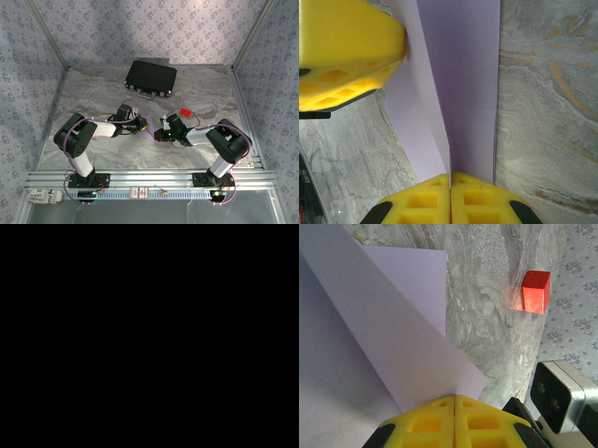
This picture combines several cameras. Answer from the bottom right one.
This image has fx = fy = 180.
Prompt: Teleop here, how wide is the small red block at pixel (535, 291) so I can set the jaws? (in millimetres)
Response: 40 millimetres

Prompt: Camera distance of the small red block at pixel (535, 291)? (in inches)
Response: 9.7 inches

